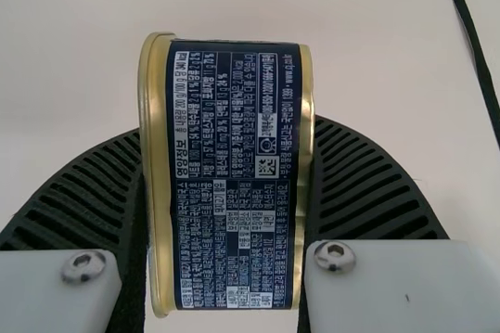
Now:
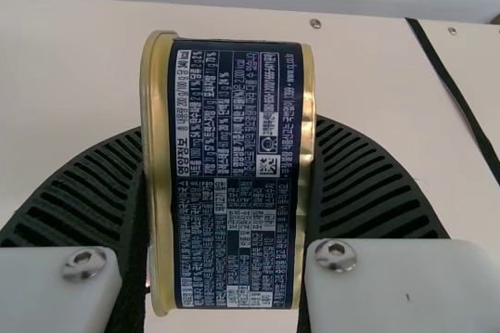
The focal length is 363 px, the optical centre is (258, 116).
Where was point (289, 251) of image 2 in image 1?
moved
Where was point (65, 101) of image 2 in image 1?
out of view
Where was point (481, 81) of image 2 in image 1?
[498, 15]
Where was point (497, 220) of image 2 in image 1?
[479, 143]
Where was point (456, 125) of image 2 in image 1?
[462, 55]
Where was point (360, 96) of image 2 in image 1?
[372, 17]
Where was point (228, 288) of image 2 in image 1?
moved
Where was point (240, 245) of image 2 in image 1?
moved
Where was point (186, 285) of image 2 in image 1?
moved
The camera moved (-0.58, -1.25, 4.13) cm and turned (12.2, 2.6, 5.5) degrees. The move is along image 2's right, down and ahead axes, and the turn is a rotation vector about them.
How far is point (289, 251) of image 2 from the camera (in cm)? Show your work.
In image 1: it moved, so can't triangulate
Depth by eye ≈ 10.9 cm
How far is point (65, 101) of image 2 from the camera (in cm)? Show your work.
In image 1: out of view, so can't triangulate
Depth by eye ≈ 26.8 cm
